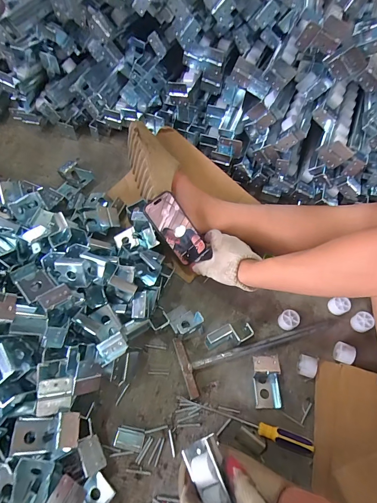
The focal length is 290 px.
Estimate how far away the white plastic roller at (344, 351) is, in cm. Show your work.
Opposite edges: (333, 349), (356, 356)
Real size parallel to the image plane ≈ 4.4 cm
Size in pixels = √((356 − 333)² + (356 − 349)²) = 24 px
Depth = focal length × real size ÷ size in pixels = 290 × 4.4 ÷ 24 = 53.2 cm
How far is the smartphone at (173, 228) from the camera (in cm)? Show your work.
Opposite edges: (154, 199), (199, 261)
Real size parallel to the image plane ≈ 15.7 cm
Size in pixels = √((199 − 154)² + (261 − 199)²) = 77 px
Depth = focal length × real size ÷ size in pixels = 290 × 15.7 ÷ 77 = 59.1 cm
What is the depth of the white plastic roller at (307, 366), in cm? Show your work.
Opposite edges: (310, 356), (305, 377)
Real size parallel to the image plane ≈ 3.9 cm
Size in pixels = √((310 − 305)² + (377 − 356)²) = 22 px
Depth = focal length × real size ÷ size in pixels = 290 × 3.9 ÷ 22 = 51.4 cm
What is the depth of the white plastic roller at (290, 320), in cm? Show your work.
Opposite edges: (277, 320), (300, 320)
Real size parallel to the image plane ≈ 4.5 cm
Size in pixels = 300 − 277 = 23 px
Depth = focal length × real size ÷ size in pixels = 290 × 4.5 ÷ 23 = 56.7 cm
